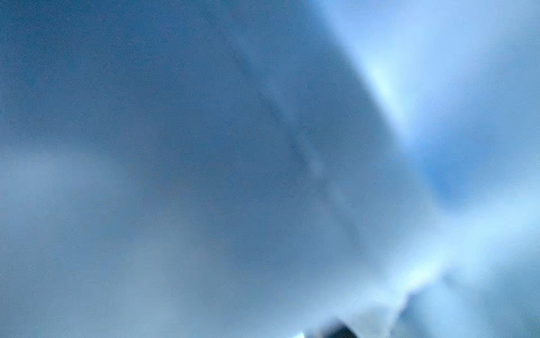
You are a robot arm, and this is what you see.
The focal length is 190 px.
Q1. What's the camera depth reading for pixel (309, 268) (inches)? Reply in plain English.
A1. In this image, the depth of pixel (309, 268) is roughly 3 inches.

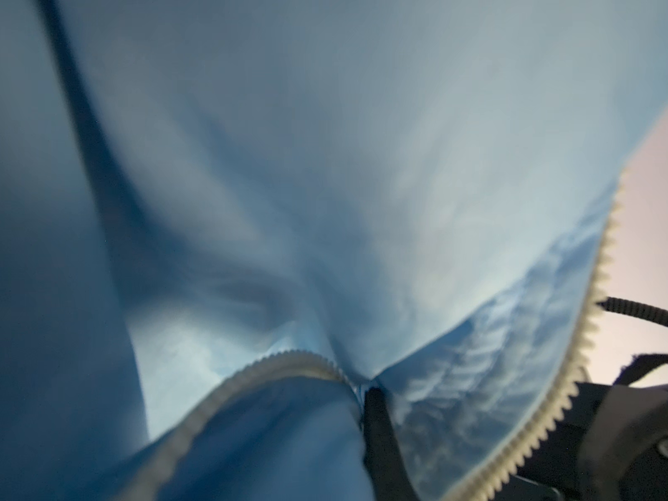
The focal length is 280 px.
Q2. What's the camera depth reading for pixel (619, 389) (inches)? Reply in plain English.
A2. In this image, the depth of pixel (619, 389) is roughly 4 inches.

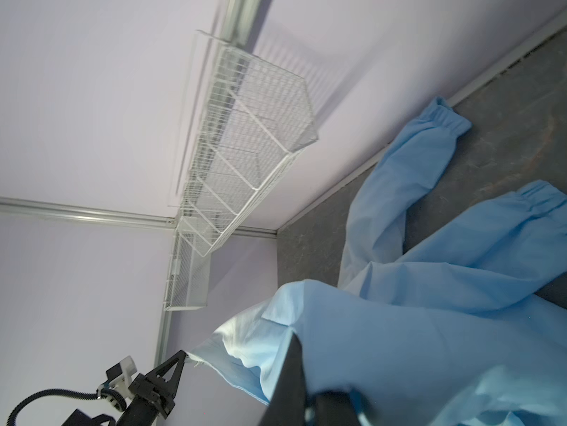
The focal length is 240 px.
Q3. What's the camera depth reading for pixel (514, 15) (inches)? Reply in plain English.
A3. In this image, the depth of pixel (514, 15) is roughly 11 inches.

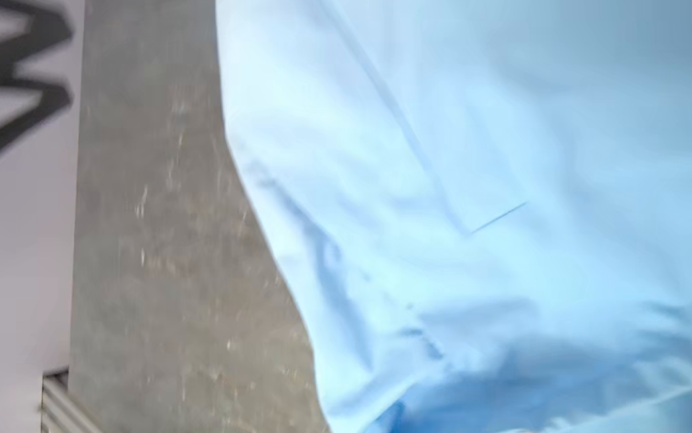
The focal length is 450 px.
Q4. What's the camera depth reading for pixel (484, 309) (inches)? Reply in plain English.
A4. In this image, the depth of pixel (484, 309) is roughly 8 inches.

